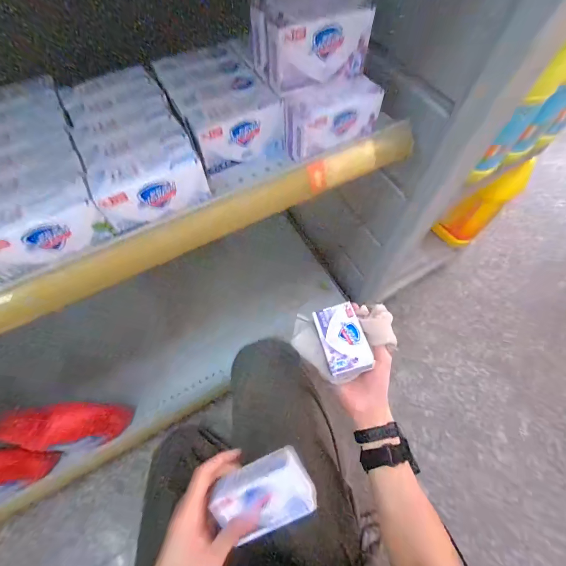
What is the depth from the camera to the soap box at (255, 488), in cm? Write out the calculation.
Edge pixels: (214, 520), (308, 475)
Real size across the view ≈ 11.7 cm
Size in pixels = √((308 - 214)² + (520 - 475)²) = 104 px
Focal length ≈ 300 px
Distance from the camera = focal length · real size / size in pixels = 300 · 11.7 / 104 = 33.8 cm
